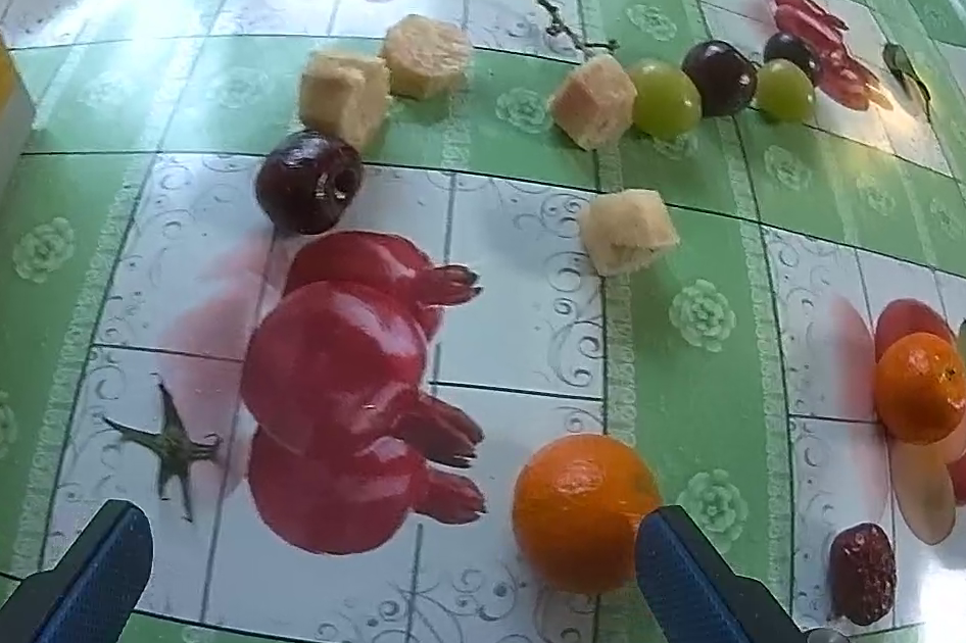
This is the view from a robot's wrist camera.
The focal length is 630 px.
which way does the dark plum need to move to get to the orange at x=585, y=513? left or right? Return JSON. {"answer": "right"}
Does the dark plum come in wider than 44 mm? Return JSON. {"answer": false}
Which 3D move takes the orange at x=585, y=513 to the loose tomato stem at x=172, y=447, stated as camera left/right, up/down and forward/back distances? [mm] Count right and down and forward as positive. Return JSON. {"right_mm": -96, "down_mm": -9, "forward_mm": 29}
